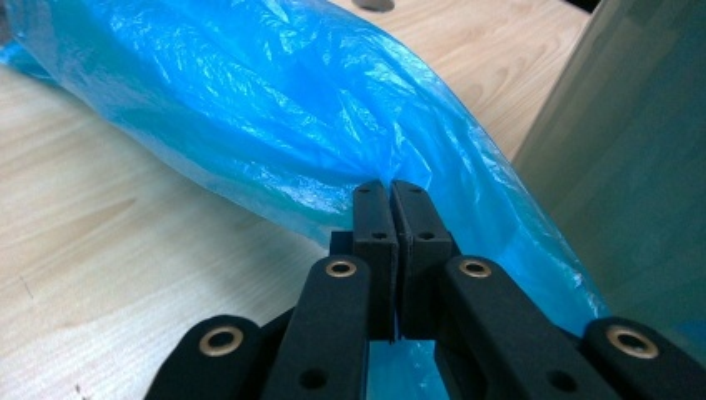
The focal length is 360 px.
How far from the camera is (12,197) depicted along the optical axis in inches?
8.15

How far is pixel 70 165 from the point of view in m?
0.23

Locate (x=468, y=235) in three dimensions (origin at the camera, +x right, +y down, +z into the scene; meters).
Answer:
(0.039, 0.012, 0.122)

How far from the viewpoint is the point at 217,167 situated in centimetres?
13.9

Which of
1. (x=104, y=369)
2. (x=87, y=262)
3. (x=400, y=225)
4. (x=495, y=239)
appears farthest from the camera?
(x=87, y=262)

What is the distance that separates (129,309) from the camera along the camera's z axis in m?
0.18

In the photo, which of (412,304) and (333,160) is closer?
(412,304)

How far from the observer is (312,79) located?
14.1 cm

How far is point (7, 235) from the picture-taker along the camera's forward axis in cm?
19.3

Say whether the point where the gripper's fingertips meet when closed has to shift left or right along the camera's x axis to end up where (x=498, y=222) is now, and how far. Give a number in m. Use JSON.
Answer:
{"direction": "right", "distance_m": 0.038}

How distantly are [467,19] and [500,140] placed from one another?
7.91 inches

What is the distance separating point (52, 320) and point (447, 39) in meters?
0.39

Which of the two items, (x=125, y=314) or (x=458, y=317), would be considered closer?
(x=458, y=317)

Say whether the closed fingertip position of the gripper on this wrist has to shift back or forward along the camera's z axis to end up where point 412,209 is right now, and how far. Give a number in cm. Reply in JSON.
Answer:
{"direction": "back", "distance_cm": 2.0}

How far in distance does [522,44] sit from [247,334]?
0.44m

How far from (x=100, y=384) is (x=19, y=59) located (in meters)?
0.24

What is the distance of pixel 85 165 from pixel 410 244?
23.5 centimetres

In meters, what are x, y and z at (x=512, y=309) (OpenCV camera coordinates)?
(0.027, 0.019, 0.062)

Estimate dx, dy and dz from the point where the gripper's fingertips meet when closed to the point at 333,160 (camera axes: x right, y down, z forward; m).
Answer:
(-0.016, -0.022, 0.016)

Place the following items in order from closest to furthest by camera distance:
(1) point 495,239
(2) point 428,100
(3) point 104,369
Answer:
(1) point 495,239
(2) point 428,100
(3) point 104,369

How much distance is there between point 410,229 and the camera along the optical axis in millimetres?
84

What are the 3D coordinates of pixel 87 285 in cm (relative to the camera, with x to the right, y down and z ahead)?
(-13.6, 4.4, 18.4)

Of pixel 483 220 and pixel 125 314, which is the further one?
pixel 125 314

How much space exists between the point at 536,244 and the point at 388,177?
0.05m

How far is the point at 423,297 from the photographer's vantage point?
8.2cm

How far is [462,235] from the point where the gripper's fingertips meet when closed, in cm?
2.9

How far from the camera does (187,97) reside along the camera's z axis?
135 mm
